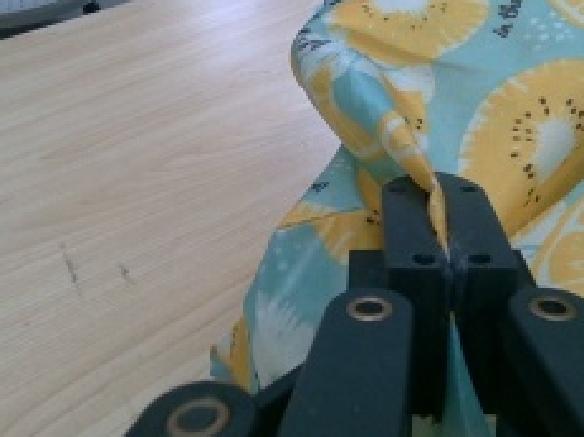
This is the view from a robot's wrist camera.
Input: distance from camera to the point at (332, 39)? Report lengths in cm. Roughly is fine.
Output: 16
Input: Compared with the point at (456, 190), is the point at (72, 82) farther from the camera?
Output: Yep
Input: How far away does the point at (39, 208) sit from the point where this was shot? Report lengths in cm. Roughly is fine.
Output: 32
